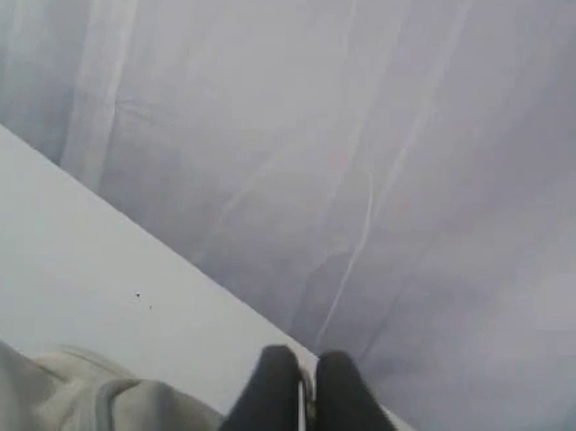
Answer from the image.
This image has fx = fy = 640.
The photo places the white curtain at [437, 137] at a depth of 0.504 m.
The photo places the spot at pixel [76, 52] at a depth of 0.711 m.
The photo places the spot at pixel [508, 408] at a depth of 0.507 m.
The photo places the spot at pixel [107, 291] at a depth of 0.519 m.
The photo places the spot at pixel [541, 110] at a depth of 0.453 m.
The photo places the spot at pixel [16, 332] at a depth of 0.445 m.
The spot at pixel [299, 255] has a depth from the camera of 0.603 m.
